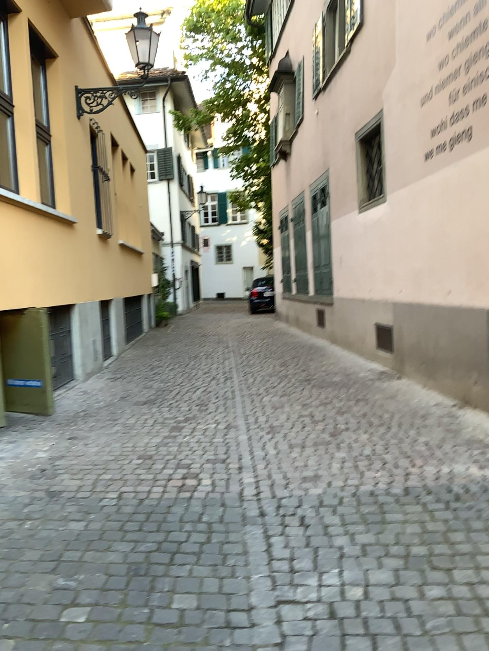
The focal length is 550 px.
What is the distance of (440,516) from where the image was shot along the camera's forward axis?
9.40 ft

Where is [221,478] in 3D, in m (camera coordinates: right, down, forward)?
(-0.14, 1.05, 3.58)

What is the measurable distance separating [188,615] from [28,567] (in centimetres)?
82

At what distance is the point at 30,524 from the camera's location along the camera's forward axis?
9.52 feet

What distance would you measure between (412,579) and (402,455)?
1.53 metres

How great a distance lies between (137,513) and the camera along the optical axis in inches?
119

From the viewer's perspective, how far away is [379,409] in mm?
4875

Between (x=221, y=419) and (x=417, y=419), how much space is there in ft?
5.53

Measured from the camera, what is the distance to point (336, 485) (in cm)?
340

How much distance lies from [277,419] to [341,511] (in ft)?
5.90

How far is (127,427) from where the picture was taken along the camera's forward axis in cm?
472

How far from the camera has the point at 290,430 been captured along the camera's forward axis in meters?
4.52

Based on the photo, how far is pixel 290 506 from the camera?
3127 mm

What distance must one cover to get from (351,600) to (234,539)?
0.74 meters

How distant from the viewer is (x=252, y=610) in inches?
85.7

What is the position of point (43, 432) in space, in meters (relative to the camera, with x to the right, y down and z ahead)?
(-1.67, 0.95, 4.55)

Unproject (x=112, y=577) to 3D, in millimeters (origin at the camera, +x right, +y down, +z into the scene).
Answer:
(-574, 1132, 2383)
